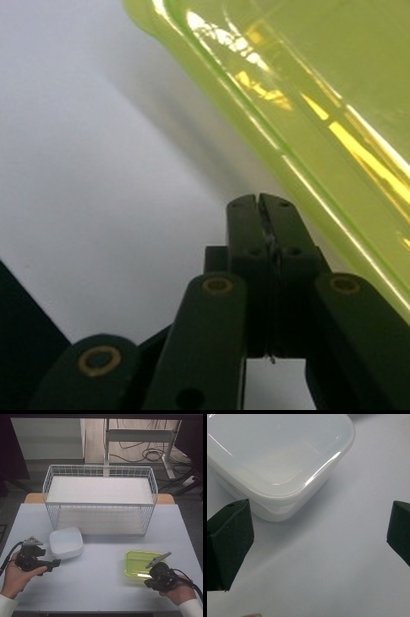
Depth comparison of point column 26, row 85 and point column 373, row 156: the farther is point column 26, row 85.
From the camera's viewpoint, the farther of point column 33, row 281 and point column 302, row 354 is point column 33, row 281.
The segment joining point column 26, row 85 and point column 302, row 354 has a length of 15 cm.
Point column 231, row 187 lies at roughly 15 cm from the camera.
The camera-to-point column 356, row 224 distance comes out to 13 cm.
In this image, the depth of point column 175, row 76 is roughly 15 cm.
